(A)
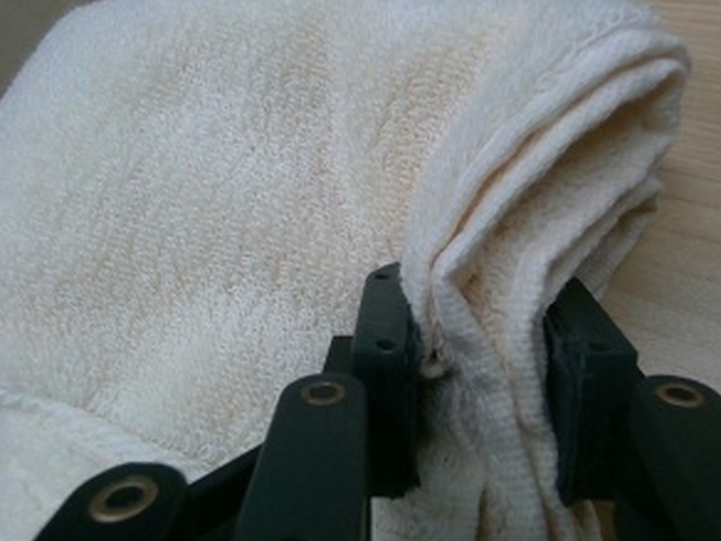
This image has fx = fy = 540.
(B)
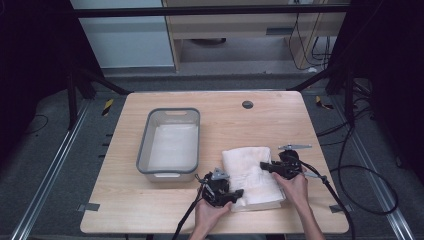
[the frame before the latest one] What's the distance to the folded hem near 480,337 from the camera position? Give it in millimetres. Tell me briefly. The camera sees the folded hem near 480,337 at a depth of 81 millimeters.
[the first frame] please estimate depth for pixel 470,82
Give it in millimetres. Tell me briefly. The depth of pixel 470,82 is 90 millimeters.
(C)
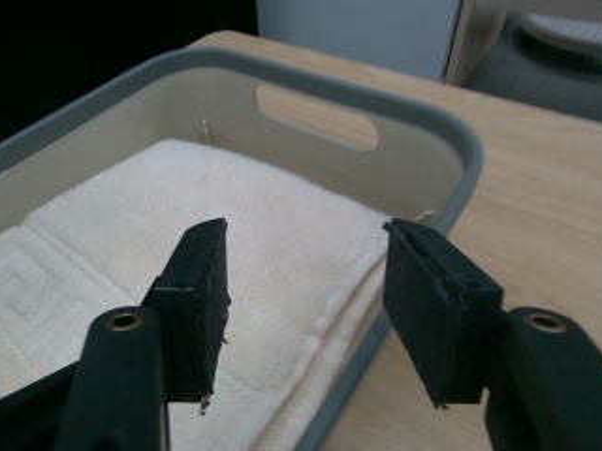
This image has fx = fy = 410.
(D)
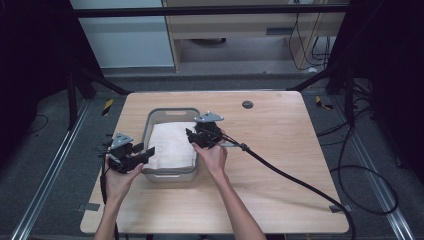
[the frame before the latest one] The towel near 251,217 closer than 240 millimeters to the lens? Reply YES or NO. YES
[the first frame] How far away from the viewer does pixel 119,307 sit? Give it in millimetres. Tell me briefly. The estimated depth of pixel 119,307 from the camera is 128 millimeters.
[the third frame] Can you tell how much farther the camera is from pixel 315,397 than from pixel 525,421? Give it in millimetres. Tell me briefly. Measured from the camera, pixel 315,397 sits behind pixel 525,421 by 79 millimeters.
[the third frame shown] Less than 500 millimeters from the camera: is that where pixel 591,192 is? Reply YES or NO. YES
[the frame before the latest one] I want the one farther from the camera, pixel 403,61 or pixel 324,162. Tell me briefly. Depth comparison of pixel 403,61 and pixel 324,162: the farther is pixel 403,61.
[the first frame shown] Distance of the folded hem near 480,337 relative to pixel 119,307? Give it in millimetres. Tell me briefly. The real-world distance between pixel 119,307 and the folded hem near 480,337 is approximately 86 millimeters.
